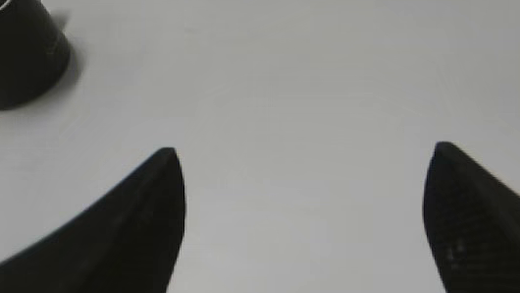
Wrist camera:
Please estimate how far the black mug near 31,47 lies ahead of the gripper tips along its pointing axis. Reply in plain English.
Still 25.8 cm.

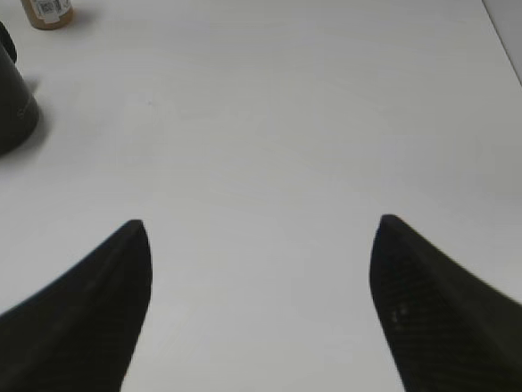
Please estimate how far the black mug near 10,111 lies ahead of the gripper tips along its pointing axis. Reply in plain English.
Still 26.7 cm.

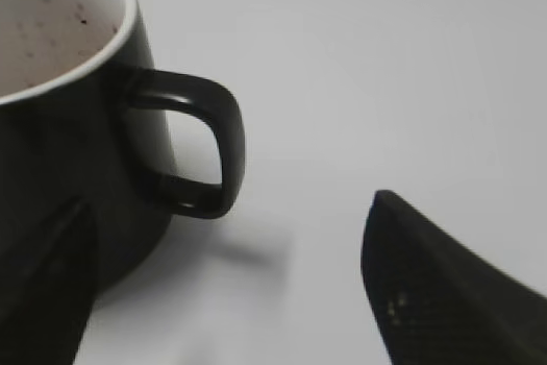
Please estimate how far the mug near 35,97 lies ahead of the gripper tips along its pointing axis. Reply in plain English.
Still 1.6 cm.

